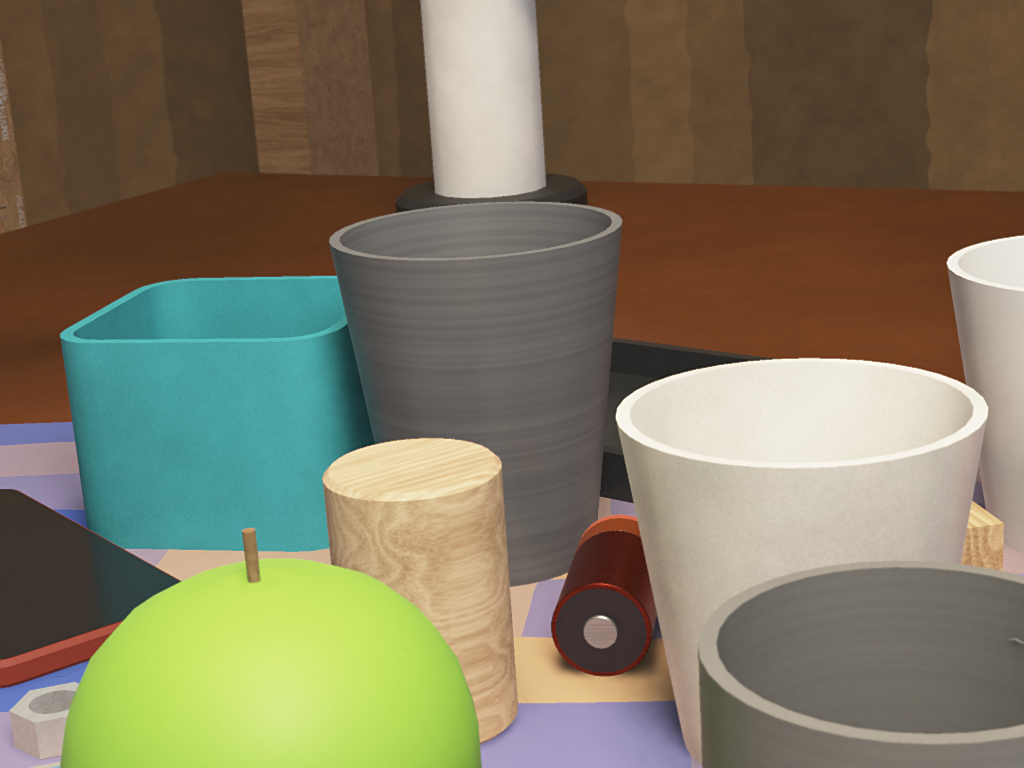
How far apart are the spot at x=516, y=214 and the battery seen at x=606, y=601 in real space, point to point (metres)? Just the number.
0.153
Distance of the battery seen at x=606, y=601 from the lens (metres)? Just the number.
0.439
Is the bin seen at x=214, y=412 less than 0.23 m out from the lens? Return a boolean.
false
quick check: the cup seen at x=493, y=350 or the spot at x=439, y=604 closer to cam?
spot at x=439, y=604
